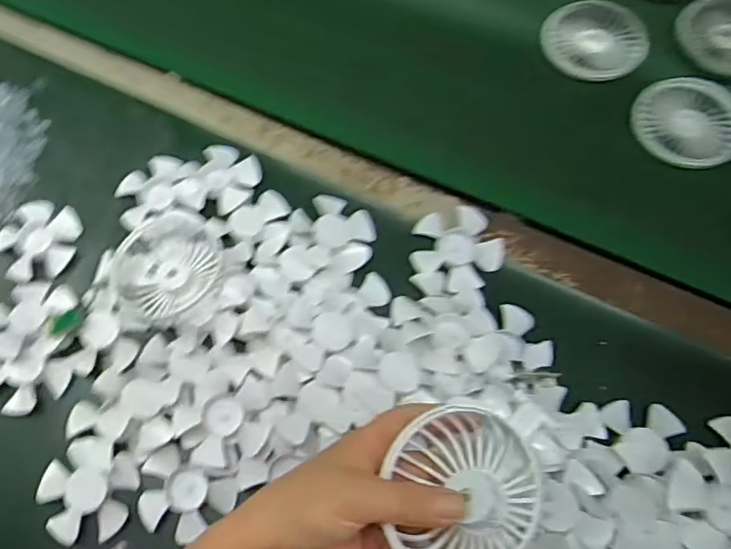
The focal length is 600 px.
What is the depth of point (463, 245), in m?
0.478
